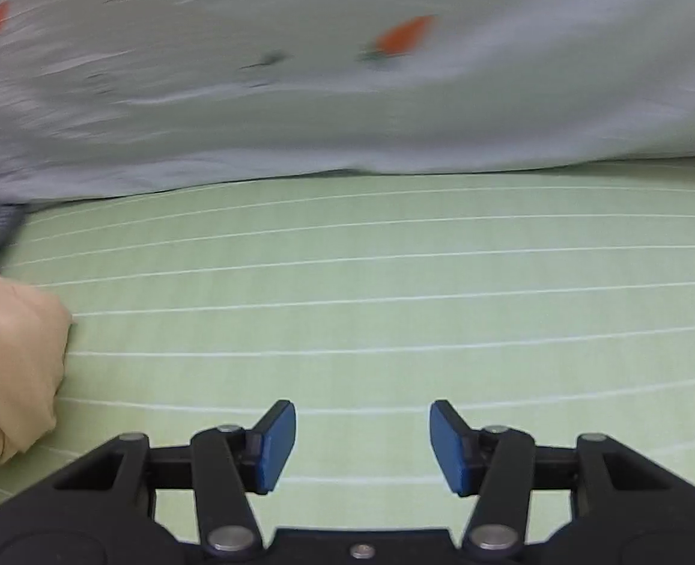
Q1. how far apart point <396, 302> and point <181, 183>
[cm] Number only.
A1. 32.6

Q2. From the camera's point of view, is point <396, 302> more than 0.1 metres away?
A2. Yes

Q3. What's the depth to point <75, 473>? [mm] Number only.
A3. 71

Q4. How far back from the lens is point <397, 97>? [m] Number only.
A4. 0.394

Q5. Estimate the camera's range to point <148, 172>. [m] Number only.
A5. 0.507

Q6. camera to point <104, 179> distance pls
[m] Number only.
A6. 0.517

